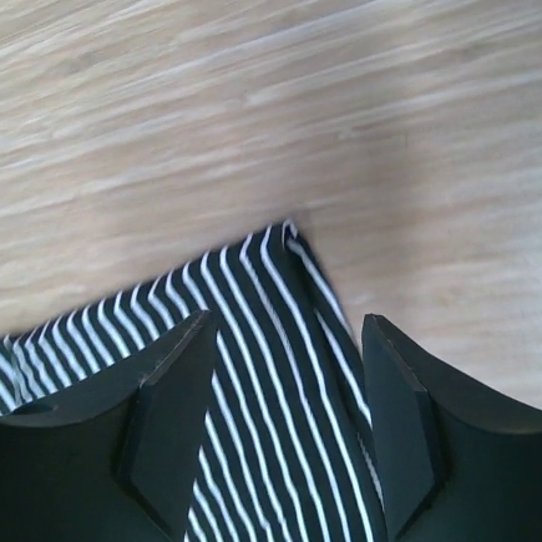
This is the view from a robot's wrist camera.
(1) Are my finger tips less than 19 centimeters off from the striped cloth at (285, 489)? (yes/no)
Solution: yes
